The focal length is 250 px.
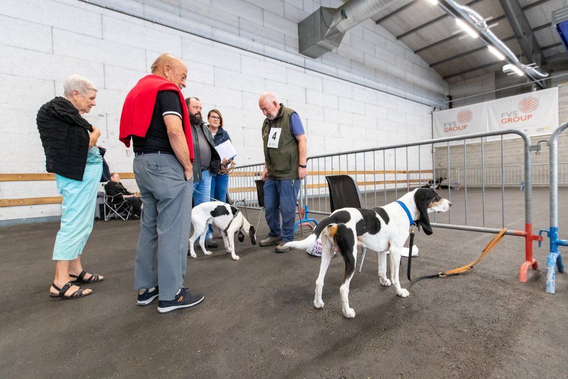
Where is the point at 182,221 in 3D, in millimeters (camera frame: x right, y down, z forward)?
(-632, 199, 1592)

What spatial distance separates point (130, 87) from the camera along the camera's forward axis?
18.7ft

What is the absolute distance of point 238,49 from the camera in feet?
22.9

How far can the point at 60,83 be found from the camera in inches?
196

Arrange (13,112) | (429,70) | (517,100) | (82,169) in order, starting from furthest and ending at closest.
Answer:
(429,70), (517,100), (13,112), (82,169)

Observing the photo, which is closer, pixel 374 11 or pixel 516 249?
pixel 516 249

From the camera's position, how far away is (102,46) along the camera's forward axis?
5.33 m

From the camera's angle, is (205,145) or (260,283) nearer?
(260,283)

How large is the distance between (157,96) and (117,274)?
1.72 m

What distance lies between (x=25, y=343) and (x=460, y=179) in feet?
50.1

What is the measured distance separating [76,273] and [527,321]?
3.05m

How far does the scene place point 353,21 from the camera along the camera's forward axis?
7.24 metres

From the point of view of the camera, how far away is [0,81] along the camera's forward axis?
14.8 feet

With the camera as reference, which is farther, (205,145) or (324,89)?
(324,89)

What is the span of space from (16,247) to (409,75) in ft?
45.6

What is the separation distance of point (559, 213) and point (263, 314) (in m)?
5.55

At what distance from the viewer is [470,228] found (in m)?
2.39

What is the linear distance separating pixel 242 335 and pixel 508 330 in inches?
52.9

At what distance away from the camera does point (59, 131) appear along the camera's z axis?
1.70m

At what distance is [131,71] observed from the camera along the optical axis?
18.5ft

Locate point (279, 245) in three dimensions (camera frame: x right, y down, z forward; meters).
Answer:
(-0.05, 0.63, 2.88)

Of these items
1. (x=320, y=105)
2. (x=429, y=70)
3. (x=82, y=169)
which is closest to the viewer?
(x=82, y=169)

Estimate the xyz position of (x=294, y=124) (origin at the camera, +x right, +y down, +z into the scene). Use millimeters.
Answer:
(115, -690, 2699)
